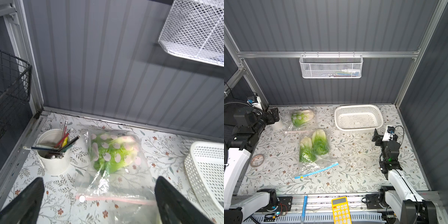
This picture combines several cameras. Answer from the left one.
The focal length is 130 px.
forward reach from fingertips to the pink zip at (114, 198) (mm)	163
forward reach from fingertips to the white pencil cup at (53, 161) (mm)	185
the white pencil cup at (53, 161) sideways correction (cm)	left: 12.3
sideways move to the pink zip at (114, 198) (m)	right: 0.045
